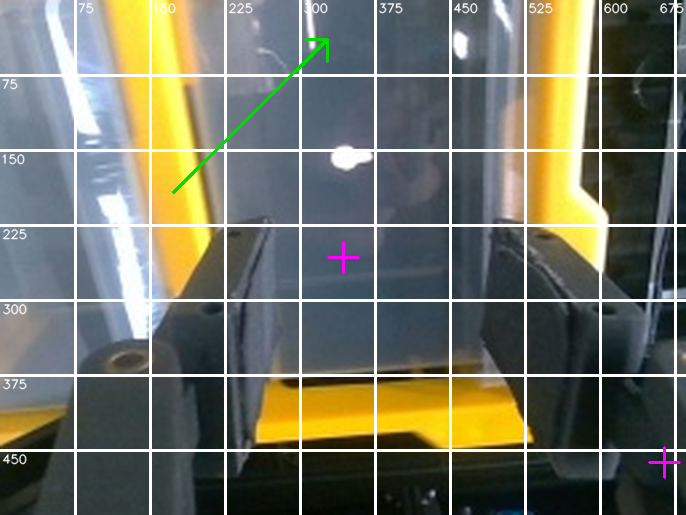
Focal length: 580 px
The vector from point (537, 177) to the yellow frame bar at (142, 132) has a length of 95 millimetres.
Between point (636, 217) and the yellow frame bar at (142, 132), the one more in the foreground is the yellow frame bar at (142, 132).
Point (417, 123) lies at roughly 144 millimetres from the camera.
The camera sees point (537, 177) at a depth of 141 millimetres.
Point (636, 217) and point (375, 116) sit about 2107 millimetres from each other.
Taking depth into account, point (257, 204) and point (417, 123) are 46 millimetres apart.
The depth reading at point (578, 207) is 142 millimetres.
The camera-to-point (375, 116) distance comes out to 144 millimetres.
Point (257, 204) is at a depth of 153 millimetres.
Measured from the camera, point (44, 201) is 146 millimetres away.
